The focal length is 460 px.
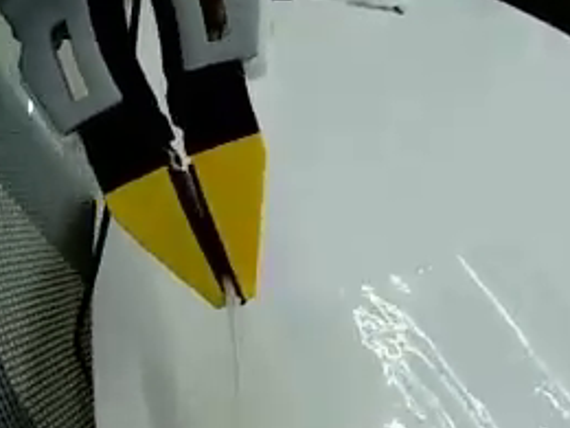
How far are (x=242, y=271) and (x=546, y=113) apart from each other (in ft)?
1.747

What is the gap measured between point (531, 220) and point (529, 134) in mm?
174

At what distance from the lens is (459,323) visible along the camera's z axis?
0.747 feet

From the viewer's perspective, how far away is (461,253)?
0.899 feet

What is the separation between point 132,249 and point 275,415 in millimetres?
127

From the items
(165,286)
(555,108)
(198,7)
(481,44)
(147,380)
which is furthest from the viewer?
(481,44)

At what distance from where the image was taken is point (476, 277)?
0.257 metres

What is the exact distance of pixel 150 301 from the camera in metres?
0.224

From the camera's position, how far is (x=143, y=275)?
23.8 centimetres

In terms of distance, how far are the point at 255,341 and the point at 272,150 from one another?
0.174 m

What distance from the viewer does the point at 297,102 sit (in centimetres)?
42.4

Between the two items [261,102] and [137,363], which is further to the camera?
[261,102]

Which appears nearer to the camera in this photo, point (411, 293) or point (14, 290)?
point (14, 290)

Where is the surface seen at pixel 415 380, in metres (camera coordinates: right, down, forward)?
(0.060, 0.077, 0.198)

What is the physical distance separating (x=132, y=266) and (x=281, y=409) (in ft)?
0.376

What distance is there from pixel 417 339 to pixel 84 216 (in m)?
0.213

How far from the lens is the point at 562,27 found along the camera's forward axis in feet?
6.611

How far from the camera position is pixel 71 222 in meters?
0.262

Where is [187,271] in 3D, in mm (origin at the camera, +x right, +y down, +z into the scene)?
(-29, 17, 136)

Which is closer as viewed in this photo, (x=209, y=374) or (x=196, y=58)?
(x=196, y=58)

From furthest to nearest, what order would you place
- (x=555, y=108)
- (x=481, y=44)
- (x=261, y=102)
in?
(x=481, y=44), (x=555, y=108), (x=261, y=102)

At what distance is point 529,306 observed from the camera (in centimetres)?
24.2

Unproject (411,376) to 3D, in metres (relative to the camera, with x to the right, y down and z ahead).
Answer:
(0.058, 0.075, 0.200)
